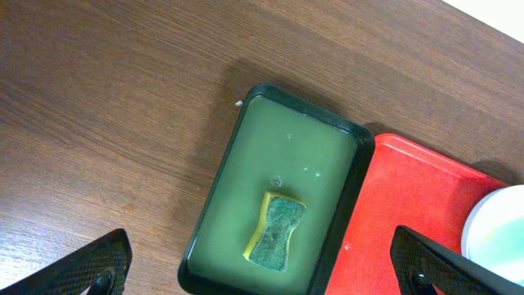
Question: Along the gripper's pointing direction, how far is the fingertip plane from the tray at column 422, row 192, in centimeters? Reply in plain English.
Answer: The fingertips would come level with the tray at column 422, row 192 after a forward move of 27.2 centimeters.

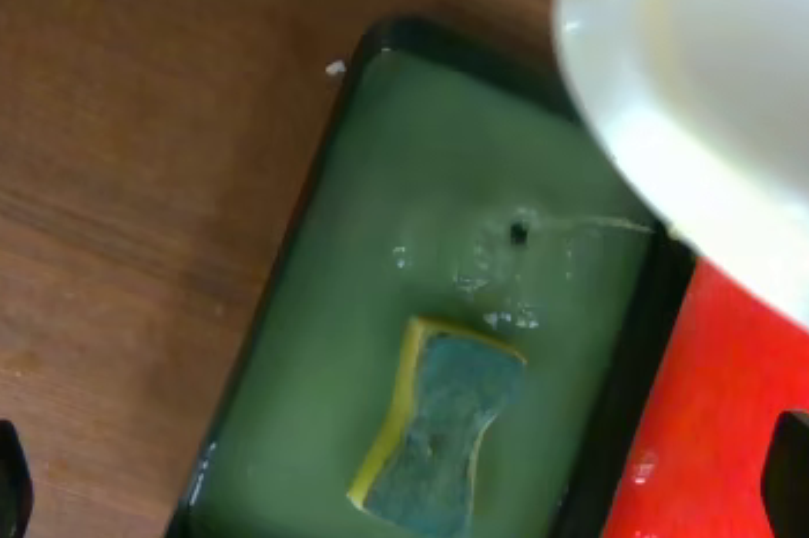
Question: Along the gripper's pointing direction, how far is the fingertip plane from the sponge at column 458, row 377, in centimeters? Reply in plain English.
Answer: The fingertips would come level with the sponge at column 458, row 377 after a forward move of 20.2 centimeters.

